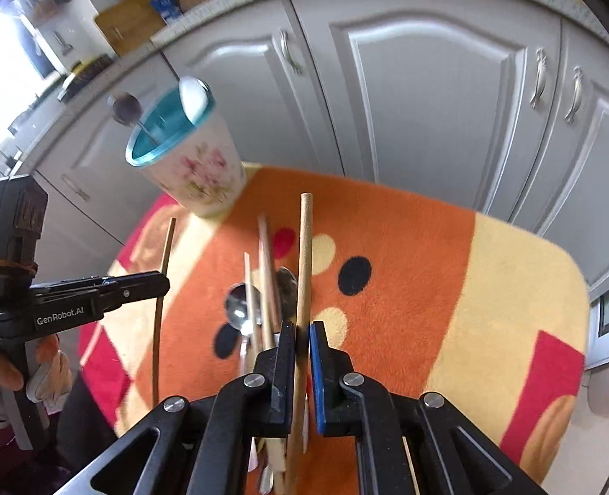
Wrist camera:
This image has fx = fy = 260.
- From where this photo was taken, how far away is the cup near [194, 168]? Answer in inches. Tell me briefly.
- About 9.5 inches from the camera.
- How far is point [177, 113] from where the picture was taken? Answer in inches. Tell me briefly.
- 10.8 inches or so.
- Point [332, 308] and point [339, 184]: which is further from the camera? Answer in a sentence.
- That's point [339, 184].
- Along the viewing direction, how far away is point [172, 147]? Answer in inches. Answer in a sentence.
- Point [172, 147] sits about 8.3 inches away.
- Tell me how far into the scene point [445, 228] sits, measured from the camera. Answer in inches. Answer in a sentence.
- It's about 8.3 inches away.
